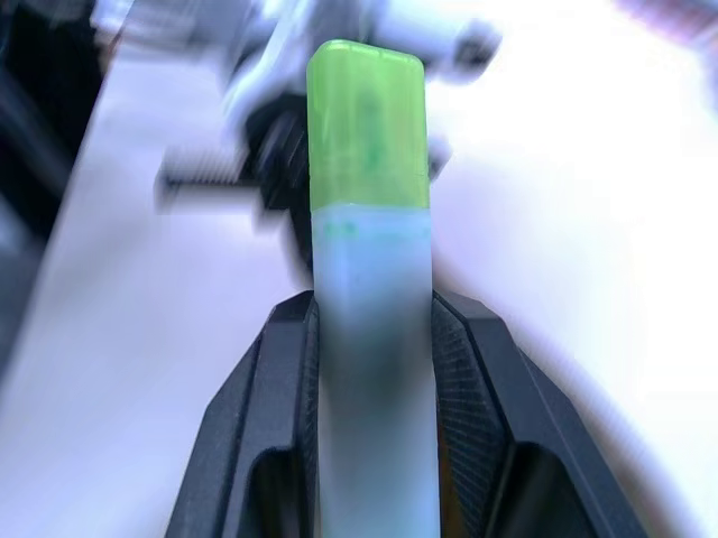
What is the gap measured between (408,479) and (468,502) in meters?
0.02

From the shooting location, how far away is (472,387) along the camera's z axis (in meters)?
0.07

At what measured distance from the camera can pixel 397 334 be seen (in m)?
0.09

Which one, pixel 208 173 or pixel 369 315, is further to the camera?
pixel 208 173

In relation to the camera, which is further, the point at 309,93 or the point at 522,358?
the point at 309,93

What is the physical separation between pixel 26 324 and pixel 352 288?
18.7 centimetres

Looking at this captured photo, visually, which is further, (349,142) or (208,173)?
(208,173)

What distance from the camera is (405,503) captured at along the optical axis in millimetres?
90

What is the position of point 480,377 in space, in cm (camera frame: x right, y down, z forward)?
(1.9, 1.6, 6.6)

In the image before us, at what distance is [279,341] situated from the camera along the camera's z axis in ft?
0.23

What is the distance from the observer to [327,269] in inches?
3.52

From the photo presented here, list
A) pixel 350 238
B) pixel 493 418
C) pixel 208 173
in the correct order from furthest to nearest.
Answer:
pixel 208 173 → pixel 350 238 → pixel 493 418

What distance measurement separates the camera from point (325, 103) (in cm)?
8.9

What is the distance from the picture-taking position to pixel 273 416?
6.0 cm

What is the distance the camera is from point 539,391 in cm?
6.3

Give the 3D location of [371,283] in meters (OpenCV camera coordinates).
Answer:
(0.004, 0.003, 0.088)

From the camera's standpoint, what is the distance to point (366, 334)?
3.43 inches

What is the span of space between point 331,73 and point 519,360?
0.06 metres

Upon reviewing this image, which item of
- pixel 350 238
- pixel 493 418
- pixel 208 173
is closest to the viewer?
pixel 493 418

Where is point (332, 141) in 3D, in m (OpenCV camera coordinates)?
(-0.004, -0.025, 0.088)

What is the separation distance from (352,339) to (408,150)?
4.0cm

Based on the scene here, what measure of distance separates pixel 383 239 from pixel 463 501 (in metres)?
0.05
